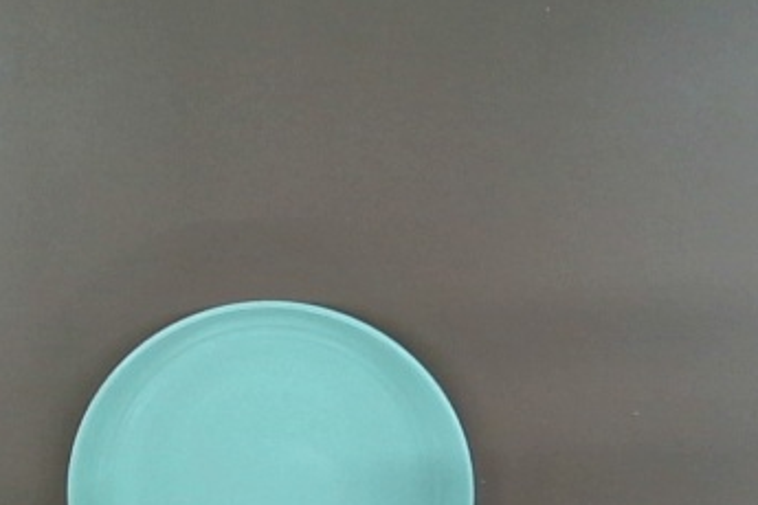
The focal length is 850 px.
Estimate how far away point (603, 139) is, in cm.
40.4
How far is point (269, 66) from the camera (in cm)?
39.8
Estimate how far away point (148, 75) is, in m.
0.399
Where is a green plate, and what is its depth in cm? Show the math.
Location: (269, 490)
Edges: (69, 492), (471, 492)
Span in pixels = 471 - 69 = 402 px
Actual span ~ 19.7 cm
Depth = focal length * actual span / span in pixels = 850 * 19.7 / 402 = 41.7 cm
